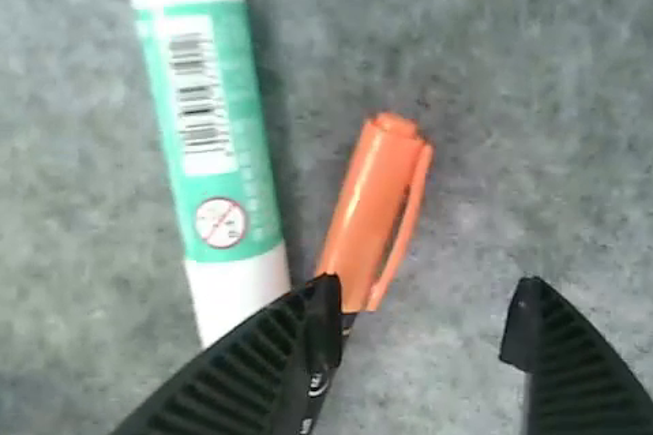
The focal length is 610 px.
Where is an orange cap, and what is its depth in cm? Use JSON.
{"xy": [389, 167], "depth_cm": 12.8}
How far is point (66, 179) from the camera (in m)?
0.146
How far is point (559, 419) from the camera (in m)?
0.090
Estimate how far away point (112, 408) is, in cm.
15.7
